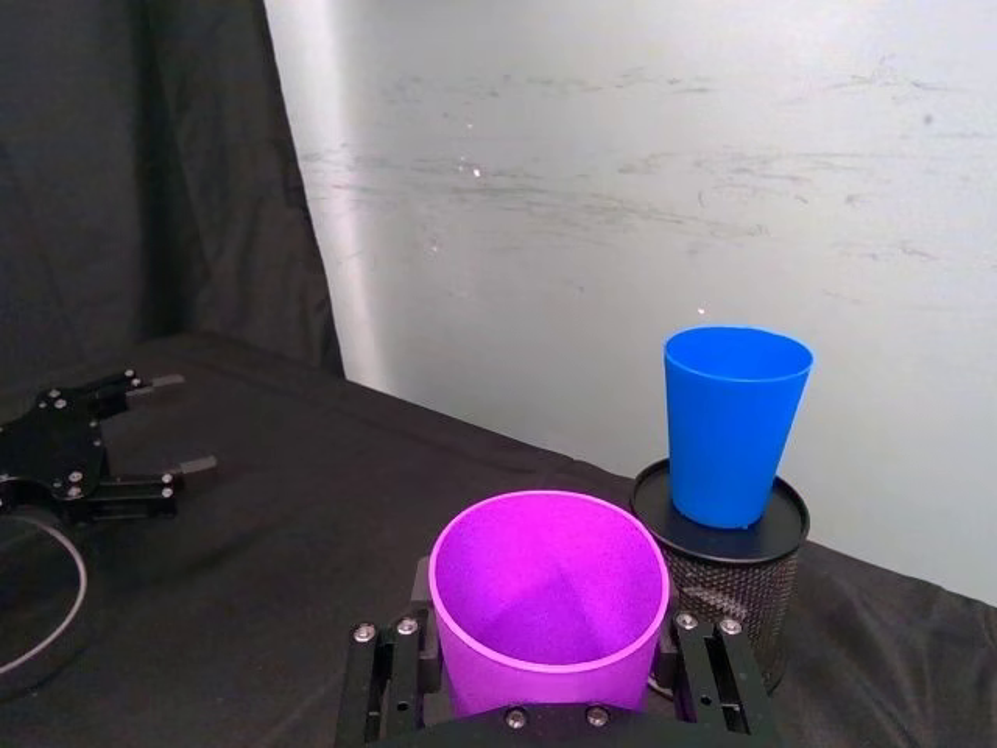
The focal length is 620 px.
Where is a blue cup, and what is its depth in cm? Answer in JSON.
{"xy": [714, 458], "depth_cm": 26.9}
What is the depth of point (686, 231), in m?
0.68
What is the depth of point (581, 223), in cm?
75.5
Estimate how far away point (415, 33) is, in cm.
79.2
